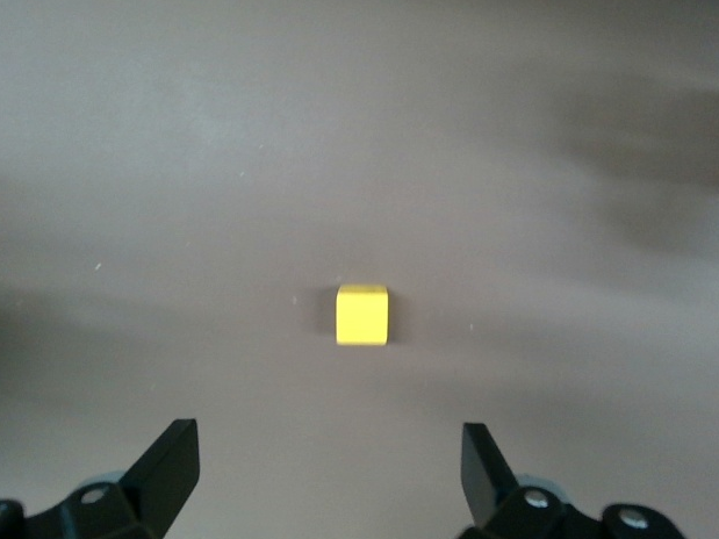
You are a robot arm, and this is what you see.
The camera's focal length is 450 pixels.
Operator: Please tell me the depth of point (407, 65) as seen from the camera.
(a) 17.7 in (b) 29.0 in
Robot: a
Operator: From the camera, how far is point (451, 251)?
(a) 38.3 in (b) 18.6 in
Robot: b
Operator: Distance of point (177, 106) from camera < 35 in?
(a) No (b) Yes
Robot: b
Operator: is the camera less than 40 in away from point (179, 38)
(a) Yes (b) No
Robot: a
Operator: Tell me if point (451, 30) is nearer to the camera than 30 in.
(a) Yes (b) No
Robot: a
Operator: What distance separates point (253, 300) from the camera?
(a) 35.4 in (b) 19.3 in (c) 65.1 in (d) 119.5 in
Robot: b
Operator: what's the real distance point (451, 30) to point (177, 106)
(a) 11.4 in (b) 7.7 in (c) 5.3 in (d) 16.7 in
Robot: a
